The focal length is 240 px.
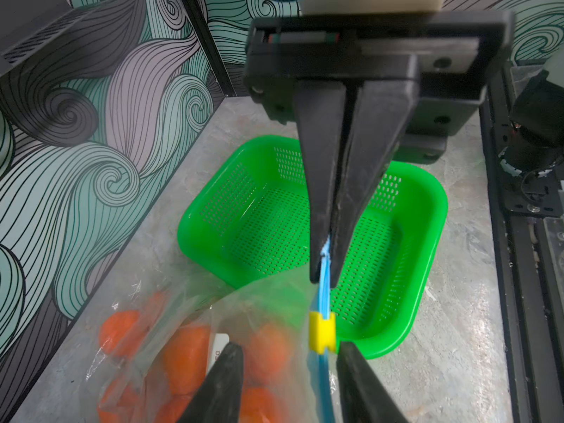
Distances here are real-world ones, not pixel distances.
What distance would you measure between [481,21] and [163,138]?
0.712 metres

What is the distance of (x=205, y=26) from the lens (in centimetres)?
70.5

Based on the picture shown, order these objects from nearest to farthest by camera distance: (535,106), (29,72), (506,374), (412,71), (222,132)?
(412,71) < (506,374) < (535,106) < (29,72) < (222,132)

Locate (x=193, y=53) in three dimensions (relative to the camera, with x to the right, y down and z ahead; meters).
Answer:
(-0.262, -0.438, 0.719)

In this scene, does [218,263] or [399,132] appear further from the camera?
[218,263]

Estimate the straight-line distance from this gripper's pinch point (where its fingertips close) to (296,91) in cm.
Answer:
9.9

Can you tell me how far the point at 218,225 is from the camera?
46.7 cm

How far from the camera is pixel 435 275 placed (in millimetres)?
347

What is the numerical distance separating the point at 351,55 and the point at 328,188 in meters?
0.049

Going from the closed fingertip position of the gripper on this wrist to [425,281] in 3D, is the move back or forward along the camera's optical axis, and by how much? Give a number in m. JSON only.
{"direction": "forward", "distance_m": 0.165}

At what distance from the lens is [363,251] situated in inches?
15.50

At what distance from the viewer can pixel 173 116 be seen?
2.241 ft

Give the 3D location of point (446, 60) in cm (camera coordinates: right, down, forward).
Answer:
(6.6, -5.6, 9.4)

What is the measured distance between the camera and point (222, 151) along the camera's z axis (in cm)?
66.2

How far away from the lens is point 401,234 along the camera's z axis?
0.386 metres

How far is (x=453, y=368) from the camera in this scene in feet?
0.938

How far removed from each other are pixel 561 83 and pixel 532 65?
356 mm

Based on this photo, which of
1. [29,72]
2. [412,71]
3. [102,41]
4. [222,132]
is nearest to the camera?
[412,71]

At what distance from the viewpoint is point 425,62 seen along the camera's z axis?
9.6 centimetres

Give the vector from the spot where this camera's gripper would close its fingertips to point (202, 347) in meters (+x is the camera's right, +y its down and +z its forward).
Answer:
(-0.089, 0.086, 0.164)

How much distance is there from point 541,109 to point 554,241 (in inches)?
6.82

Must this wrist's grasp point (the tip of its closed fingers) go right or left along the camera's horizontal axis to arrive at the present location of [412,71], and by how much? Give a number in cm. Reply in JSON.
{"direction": "right", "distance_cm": 4.5}

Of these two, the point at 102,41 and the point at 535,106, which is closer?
the point at 535,106

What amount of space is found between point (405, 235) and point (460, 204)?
0.381ft

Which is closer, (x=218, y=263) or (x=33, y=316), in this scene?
(x=218, y=263)

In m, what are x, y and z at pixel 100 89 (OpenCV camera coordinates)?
(-0.387, -0.244, 0.524)

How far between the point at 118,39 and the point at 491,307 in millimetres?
833
